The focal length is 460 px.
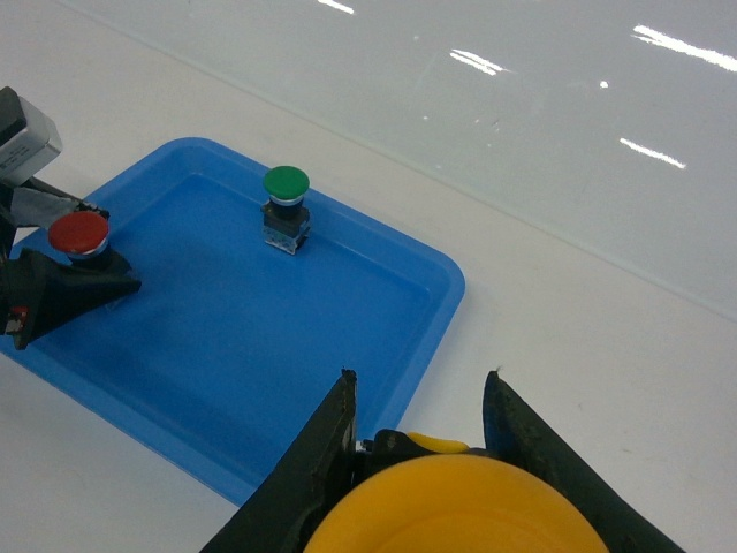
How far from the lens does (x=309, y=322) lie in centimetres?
39.2

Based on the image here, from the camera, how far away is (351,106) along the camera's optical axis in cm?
56.2

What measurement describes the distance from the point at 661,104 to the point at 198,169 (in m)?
0.468

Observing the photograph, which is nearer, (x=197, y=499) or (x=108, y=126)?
(x=197, y=499)

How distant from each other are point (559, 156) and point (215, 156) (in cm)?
36.3

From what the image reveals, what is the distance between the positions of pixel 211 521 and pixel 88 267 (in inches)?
7.82

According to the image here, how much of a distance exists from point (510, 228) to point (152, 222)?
37.0 cm

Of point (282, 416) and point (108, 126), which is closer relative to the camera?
point (282, 416)

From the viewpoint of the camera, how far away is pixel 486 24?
0.470 m

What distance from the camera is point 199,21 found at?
1.950 ft

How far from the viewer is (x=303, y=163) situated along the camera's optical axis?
519mm

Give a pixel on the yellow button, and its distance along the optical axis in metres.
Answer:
(462, 507), 0.063 metres

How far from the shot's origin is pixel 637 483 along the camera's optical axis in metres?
0.358

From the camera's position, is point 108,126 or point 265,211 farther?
point 108,126

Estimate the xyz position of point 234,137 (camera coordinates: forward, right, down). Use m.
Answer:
(0.527, -0.166, -0.174)

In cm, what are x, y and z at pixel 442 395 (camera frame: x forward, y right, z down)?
(37.2, 5.3, 8.8)

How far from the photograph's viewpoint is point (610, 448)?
1.221 feet

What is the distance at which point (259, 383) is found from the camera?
1.151 ft
